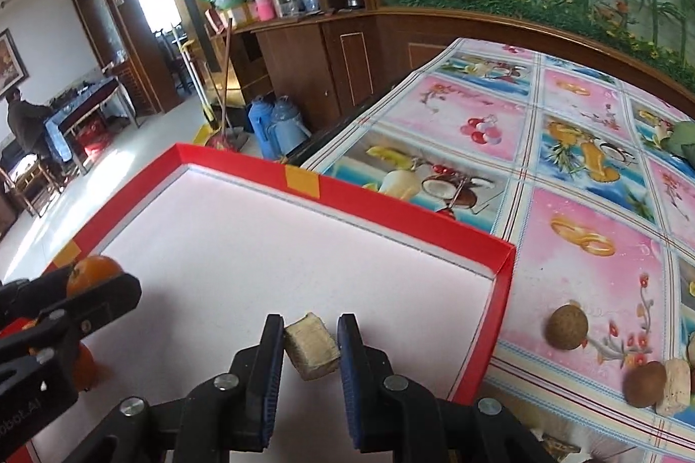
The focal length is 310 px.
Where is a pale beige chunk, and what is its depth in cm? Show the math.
Location: (312, 347)
Edges: (291, 361), (332, 335)
Span in the image = √((332 - 291)² + (361 - 335)²) = 49 px
Real span ≈ 1.8 cm
Depth = focal length × real span / span in the image = 310 × 1.8 / 49 = 11.4 cm
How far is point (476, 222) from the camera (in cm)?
17.3
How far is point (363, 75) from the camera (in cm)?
124.6
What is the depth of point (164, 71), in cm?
285.3
